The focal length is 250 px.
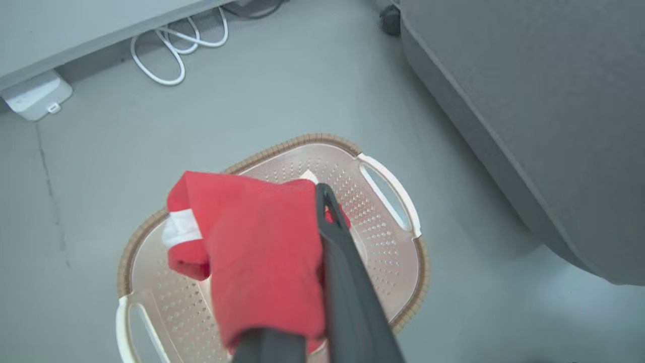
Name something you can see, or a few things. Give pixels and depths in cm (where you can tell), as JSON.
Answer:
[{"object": "red jersey", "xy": [257, 252]}, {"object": "basket", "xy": [302, 138], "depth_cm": 29.1}]

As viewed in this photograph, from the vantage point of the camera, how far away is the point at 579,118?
260mm

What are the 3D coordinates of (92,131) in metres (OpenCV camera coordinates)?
(-0.406, -0.076, 0.423)

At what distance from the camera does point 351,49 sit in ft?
1.785

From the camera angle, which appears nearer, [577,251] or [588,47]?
[588,47]

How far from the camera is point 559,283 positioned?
43.7cm

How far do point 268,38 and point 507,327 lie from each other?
0.716m

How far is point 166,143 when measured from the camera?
43.2cm

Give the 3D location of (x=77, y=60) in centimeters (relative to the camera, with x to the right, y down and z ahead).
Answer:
(-48.3, -22.6, 46.2)

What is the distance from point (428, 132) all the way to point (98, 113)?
24.80 inches

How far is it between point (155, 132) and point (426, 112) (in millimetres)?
526

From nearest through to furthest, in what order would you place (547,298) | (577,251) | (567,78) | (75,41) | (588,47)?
(588,47)
(567,78)
(577,251)
(75,41)
(547,298)

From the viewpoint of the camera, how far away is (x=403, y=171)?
47.0 cm

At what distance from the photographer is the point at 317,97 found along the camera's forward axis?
497mm

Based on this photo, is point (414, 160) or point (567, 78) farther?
point (414, 160)

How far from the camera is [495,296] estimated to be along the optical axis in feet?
1.377

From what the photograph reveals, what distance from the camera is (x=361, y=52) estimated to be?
0.544 m

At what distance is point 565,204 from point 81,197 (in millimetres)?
719
